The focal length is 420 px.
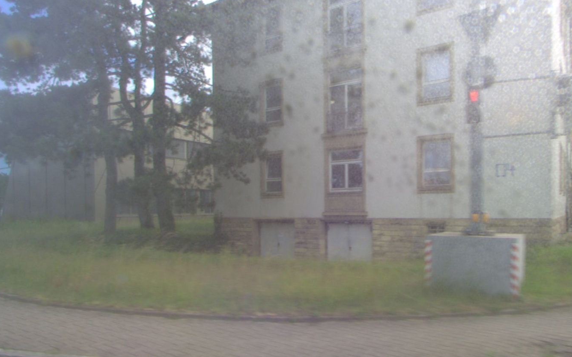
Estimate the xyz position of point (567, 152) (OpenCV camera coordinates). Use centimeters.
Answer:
(1576, -147, 2215)

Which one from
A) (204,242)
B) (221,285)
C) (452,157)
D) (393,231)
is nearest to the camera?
(221,285)

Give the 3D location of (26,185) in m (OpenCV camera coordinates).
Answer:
(-21.21, 0.68, 37.53)

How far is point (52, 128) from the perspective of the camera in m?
17.3

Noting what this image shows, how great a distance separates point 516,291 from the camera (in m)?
5.86

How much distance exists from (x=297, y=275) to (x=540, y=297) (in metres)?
4.10

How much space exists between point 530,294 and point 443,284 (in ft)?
4.44

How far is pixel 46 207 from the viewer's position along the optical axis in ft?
116

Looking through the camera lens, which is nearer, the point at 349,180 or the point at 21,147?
the point at 21,147

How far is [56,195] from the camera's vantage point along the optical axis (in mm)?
34490

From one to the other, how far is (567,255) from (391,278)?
26.6 ft

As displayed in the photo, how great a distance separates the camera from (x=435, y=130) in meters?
16.5

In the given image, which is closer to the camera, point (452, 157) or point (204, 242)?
point (452, 157)

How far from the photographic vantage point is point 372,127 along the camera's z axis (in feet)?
59.8

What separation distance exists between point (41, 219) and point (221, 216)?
14.6m

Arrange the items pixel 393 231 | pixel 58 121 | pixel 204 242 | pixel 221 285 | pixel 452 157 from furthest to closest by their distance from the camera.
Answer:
pixel 204 242 → pixel 393 231 → pixel 452 157 → pixel 58 121 → pixel 221 285

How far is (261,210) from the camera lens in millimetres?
21845

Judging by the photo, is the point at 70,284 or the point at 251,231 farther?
the point at 251,231

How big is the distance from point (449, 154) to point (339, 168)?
20.7 feet

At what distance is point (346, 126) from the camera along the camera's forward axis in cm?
1916

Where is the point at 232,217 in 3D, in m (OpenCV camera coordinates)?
(-2.84, 2.03, 23.07)

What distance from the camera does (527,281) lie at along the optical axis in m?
6.28

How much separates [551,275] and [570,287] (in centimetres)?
56
